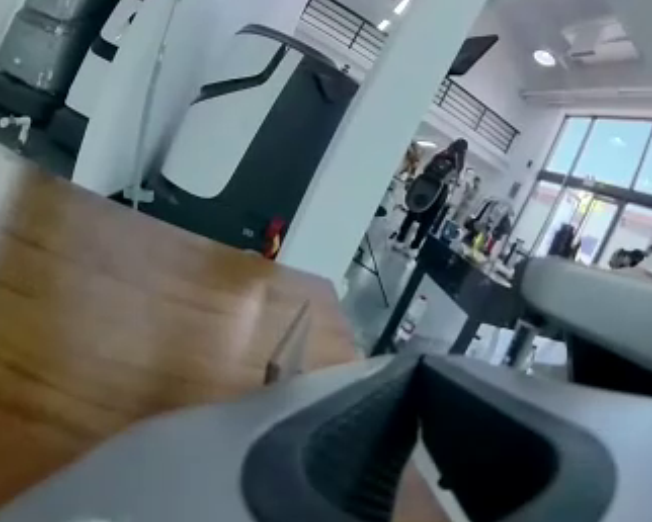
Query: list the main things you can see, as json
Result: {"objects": ["wooden tabletop", "gripper", "large water jug", "white pillar", "person in dark clothes", "dark table with items on it", "large windows", "railing", "ceiling light"]}
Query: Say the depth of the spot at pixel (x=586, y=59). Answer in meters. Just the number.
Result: 4.09
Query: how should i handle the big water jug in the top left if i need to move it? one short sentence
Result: lift it with both hands and keep it steady, since it could be heavy.
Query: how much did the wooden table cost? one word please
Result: unknown
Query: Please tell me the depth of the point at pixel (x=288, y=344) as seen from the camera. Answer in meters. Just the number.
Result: 0.17
